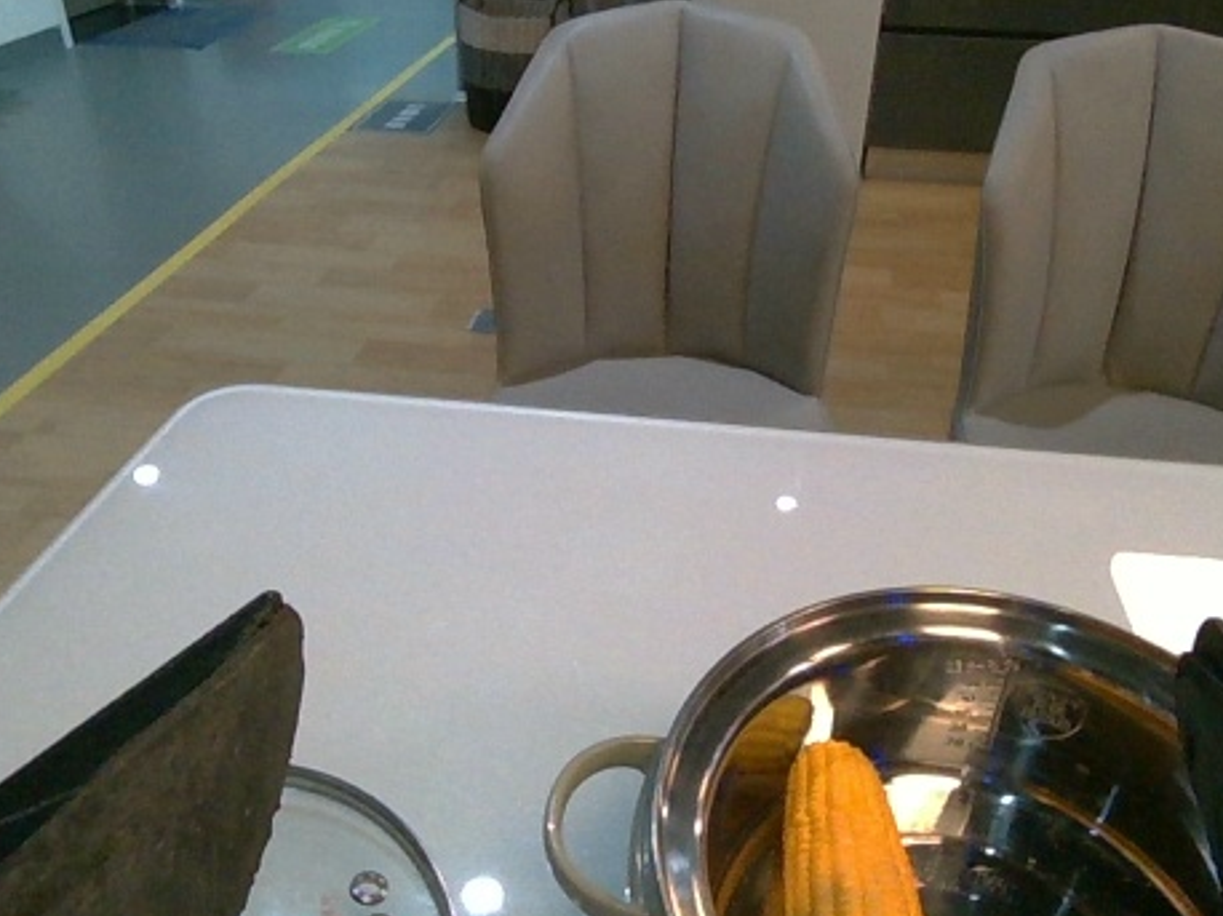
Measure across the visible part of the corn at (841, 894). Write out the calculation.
True span: about 4.0 cm
Opposite edges: (786, 900), (913, 888)
Span in pixels = sqrt((913 - 786)^2 + (900 - 888)^2) = 128 px
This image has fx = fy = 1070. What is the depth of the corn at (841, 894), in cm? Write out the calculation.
Distance from the camera = focal length * true span / span in pixels = 1070 * 4.0 / 128 = 33.4 cm
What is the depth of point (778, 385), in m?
1.459
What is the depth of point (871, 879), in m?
0.330
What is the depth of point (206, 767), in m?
0.081
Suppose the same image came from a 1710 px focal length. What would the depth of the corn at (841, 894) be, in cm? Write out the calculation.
Distance from the camera = focal length * true span / span in pixels = 1710 * 4.0 / 128 = 53.4 cm
